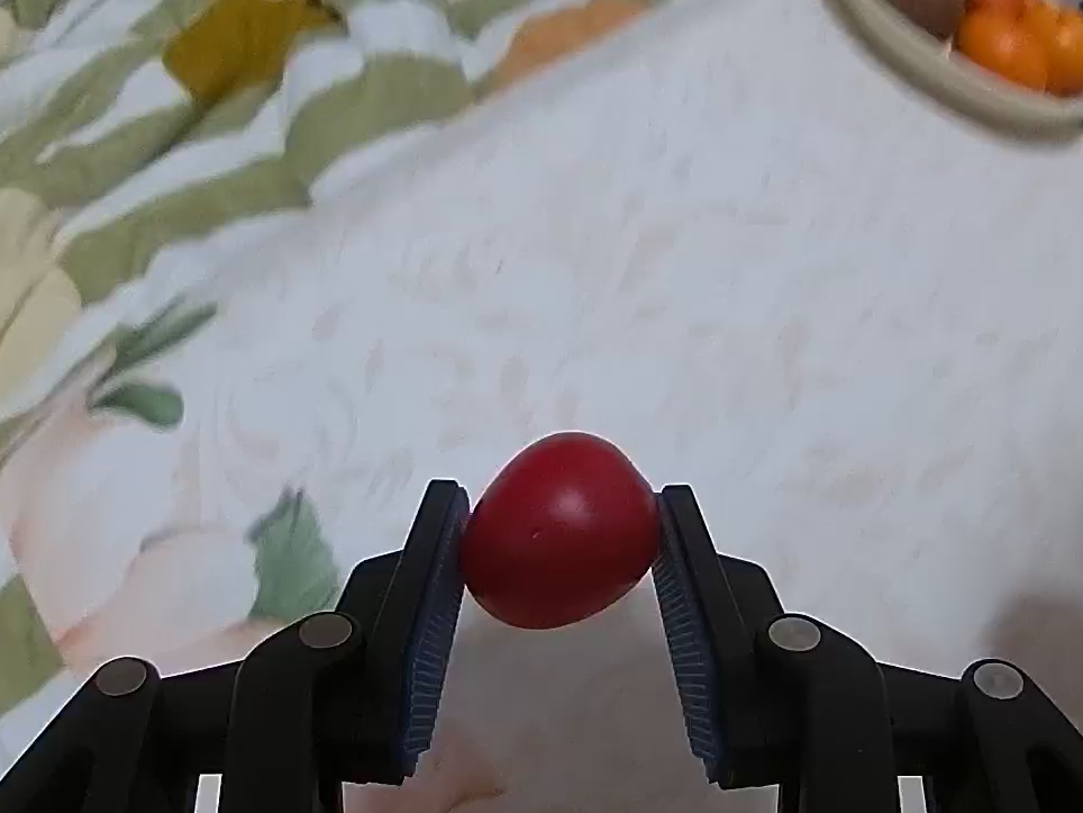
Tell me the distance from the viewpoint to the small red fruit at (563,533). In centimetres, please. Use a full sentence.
The picture puts the small red fruit at (563,533) at a depth of 10.3 cm.
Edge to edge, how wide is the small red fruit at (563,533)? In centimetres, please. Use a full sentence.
The width of the small red fruit at (563,533) is 3.4 cm.
